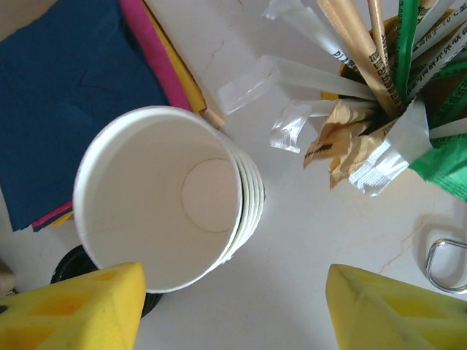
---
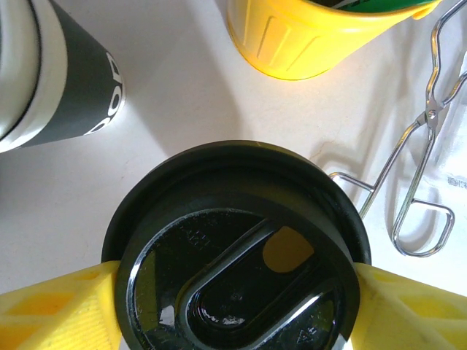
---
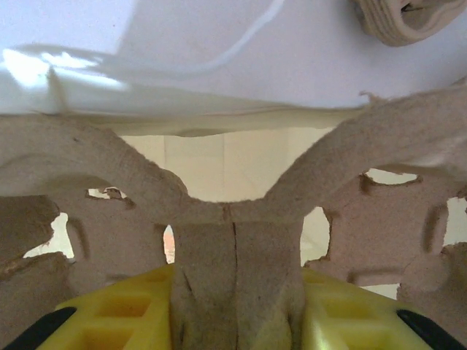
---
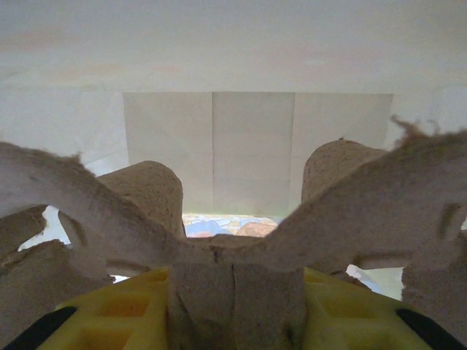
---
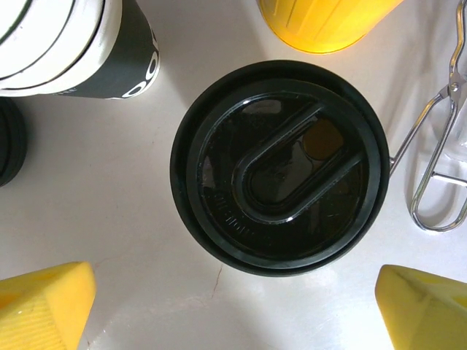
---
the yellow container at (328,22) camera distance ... 6.2 in.
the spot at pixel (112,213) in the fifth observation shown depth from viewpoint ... 9.4 in.
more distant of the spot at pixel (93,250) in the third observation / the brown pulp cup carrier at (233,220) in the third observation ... The spot at pixel (93,250) in the third observation.
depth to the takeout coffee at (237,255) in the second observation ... 3.3 in.
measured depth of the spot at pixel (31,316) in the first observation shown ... 2.4 in.
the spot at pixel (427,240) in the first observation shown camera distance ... 10.2 in.
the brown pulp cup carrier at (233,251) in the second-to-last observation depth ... 2.4 in.
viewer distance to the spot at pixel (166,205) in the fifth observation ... 9.2 in.
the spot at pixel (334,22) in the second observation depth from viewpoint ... 3.8 in.
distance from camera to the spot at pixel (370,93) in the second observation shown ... 8.0 in.
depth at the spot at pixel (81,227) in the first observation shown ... 5.7 in.
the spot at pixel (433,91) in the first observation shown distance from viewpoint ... 7.9 in.
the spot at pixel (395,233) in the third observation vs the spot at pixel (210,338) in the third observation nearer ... The spot at pixel (210,338) in the third observation.
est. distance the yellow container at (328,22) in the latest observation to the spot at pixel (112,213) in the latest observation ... 8.2 in.
